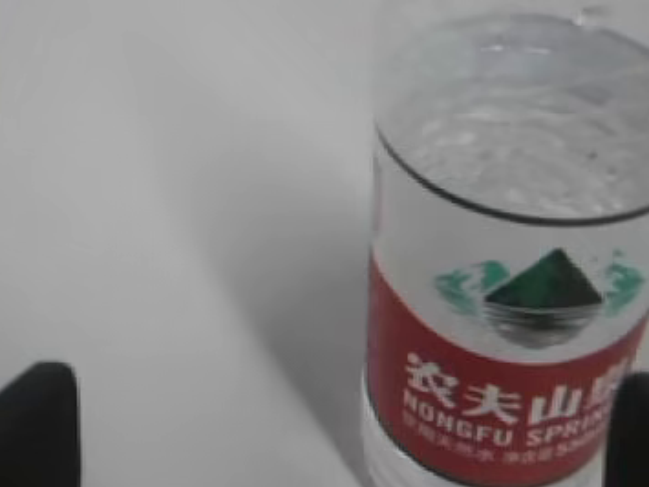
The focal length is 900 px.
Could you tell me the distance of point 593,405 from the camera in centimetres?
18.9

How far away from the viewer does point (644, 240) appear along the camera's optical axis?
0.15 m

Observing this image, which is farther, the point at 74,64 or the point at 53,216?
the point at 74,64

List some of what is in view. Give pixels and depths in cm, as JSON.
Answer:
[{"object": "bottle", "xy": [545, 167], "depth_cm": 14.6}]

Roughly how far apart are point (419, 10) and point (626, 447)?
33.7cm

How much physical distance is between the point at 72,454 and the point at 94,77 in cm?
29.6

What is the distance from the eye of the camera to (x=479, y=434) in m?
0.19

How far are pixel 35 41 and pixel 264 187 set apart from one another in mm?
152

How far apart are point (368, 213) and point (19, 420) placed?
23.0 centimetres

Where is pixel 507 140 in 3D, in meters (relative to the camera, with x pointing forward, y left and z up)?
(0.147, -0.030, 0.017)

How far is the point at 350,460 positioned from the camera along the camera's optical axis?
0.838 feet

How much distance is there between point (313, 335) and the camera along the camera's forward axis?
0.29 meters

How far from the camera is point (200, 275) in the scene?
306 mm

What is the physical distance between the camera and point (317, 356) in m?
0.28

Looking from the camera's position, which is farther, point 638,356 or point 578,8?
point 578,8

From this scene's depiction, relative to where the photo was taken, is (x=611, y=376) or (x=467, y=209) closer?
(x=467, y=209)

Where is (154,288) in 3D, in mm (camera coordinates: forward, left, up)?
(302, 57, -15)

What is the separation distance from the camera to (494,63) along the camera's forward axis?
14.3 cm
